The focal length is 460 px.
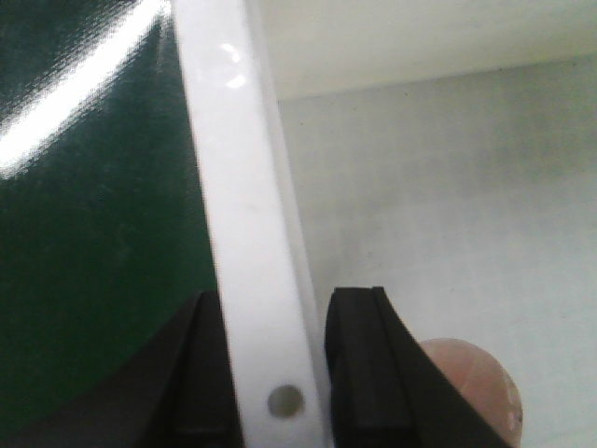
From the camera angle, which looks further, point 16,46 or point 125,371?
point 16,46

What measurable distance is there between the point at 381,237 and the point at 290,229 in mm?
230

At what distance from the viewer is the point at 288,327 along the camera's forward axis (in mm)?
86

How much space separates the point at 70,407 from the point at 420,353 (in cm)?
6.1

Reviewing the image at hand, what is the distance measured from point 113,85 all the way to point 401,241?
0.726ft

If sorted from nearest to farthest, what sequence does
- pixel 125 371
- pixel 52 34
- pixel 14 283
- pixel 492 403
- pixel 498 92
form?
pixel 125 371 < pixel 492 403 < pixel 14 283 < pixel 52 34 < pixel 498 92

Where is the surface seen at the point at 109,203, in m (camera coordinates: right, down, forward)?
(-0.114, 0.000, 0.298)

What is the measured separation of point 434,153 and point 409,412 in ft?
0.910

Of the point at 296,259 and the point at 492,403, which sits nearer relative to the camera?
the point at 296,259

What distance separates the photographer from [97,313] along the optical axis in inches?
11.36

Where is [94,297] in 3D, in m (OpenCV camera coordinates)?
(-0.120, 0.059, 0.289)

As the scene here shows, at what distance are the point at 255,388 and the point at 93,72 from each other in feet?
0.938

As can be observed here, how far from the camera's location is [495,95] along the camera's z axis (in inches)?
13.32

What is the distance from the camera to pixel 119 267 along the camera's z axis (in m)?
0.294

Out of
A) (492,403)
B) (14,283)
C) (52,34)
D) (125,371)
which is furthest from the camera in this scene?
(52,34)

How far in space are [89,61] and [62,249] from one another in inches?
4.96

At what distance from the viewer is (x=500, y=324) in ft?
1.044

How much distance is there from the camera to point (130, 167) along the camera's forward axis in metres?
0.303

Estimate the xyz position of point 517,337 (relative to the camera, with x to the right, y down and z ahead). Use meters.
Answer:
(0.158, 0.092, 0.319)

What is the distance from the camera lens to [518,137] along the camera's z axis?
337mm

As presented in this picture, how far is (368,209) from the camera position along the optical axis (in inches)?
12.44

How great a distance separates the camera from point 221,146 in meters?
0.095

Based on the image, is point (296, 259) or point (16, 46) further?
point (16, 46)
